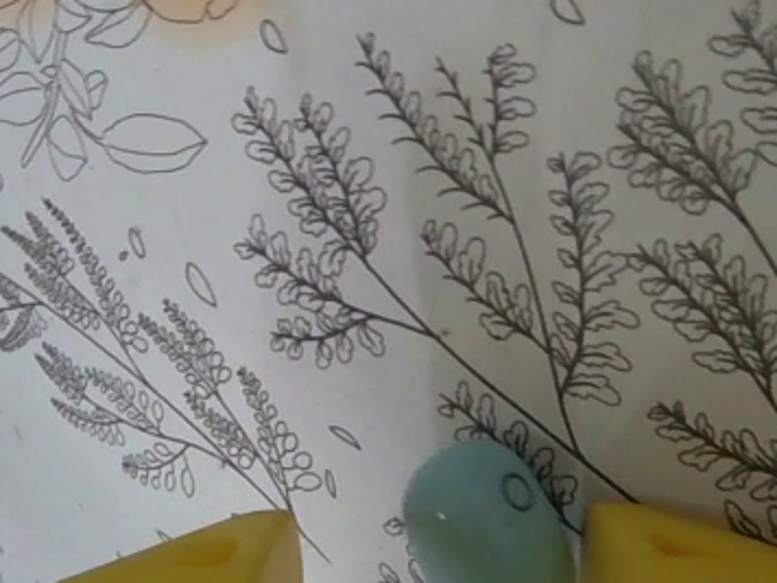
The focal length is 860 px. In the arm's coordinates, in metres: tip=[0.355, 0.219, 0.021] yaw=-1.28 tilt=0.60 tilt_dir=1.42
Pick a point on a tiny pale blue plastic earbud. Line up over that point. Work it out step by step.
Tiny pale blue plastic earbud: at (485, 536)
Where the gripper would land: (442, 549)
Gap right in the picture ≈ 0.005 m
Gap up in the picture ≈ 0.003 m
Picture right, in the arm's axes = (cos(yaw), sin(yaw)) = (cos(-1.28), sin(-1.28)) = (0.287, -0.958)
Picture up, in the arm's axes = (-sin(yaw), cos(yaw)) = (0.958, 0.287)
Move = gap right × picture right + gap up × picture up = 0.005 × (0.287, -0.958) + 0.003 × (0.958, 0.287) = (0.004, -0.004) m
Goal = tip + move = (0.355, 0.219) + (0.004, -0.004) = (0.359, 0.215) m
Length of the move = √(0.004² + (-0.004)²) = 0.006 m
Lined up to begin with (within 0.02 m)? 0.006 < 0.02, so yes
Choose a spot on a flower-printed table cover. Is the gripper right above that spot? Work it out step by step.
Flower-printed table cover: at (263, 99)
Where the gripper would land: (442, 549)
Gap right in the picture ≈ -0.030 m
Gap up in the picture ≈ 0.049 m
Picture right, in the arm's axes = (cos(yaw), sin(yaw)) = (cos(-1.28), sin(-1.28)) = (0.287, -0.958)
Picture up, in the arm's axes = (-sin(yaw), cos(yaw)) = (0.958, 0.287)
Move = gap right × picture right + gap up × picture up = -0.030 × (0.287, -0.958) + 0.049 × (0.958, 0.287) = (0.038, 0.043) m
Goal = tip + move = (0.355, 0.219) + (0.038, 0.043) = (0.393, 0.262) m
Length of the move = √(0.038² + 0.043²) = 0.057 m
Lined up (within 0.02 m)? 0.057 ≥ 0.02, so no
